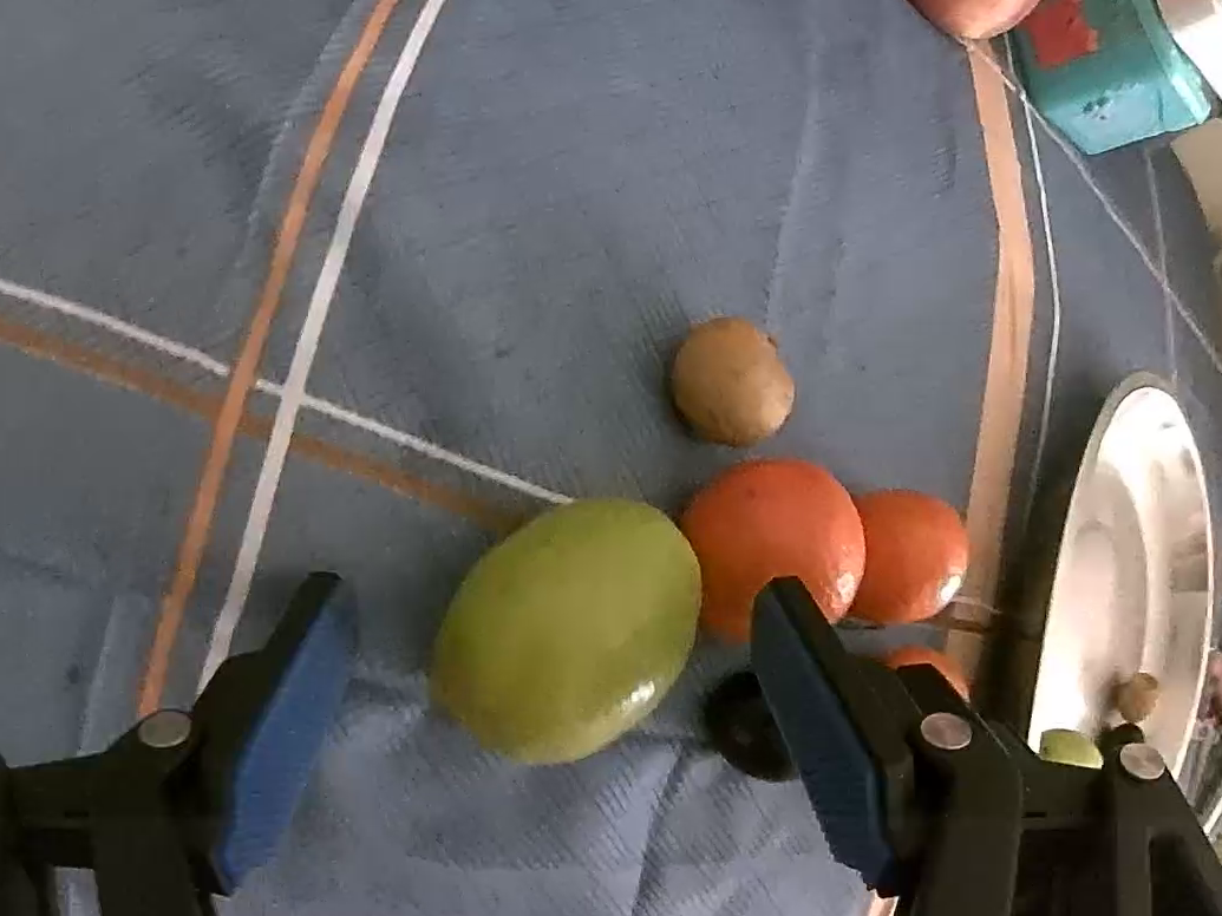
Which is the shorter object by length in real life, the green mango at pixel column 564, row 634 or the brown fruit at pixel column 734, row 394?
brown fruit
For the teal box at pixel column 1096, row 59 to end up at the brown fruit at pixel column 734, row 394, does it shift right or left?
left
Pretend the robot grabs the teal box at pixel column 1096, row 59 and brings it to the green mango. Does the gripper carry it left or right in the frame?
left
